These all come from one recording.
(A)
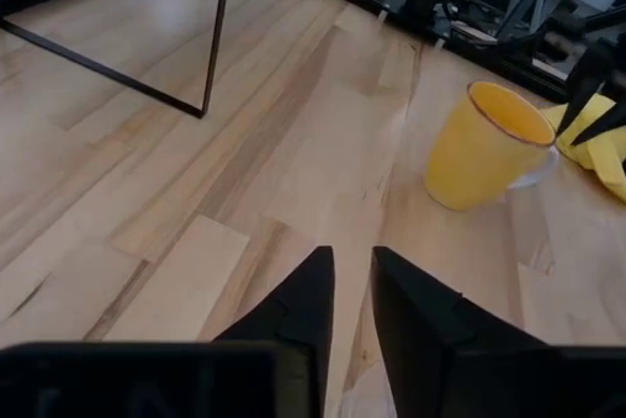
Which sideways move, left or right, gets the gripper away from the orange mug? left
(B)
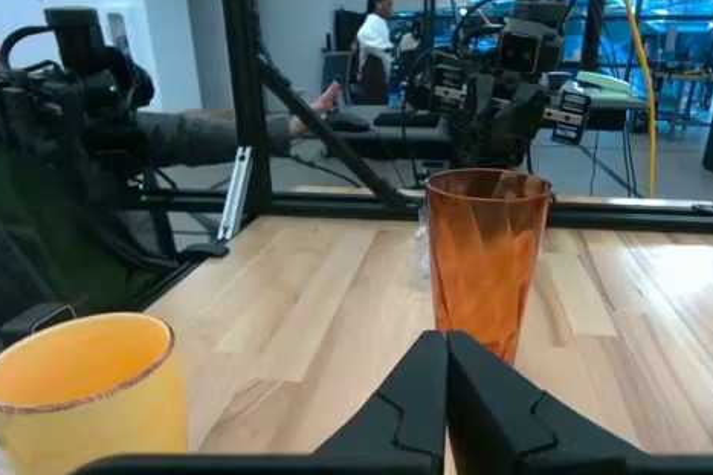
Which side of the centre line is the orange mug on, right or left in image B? left
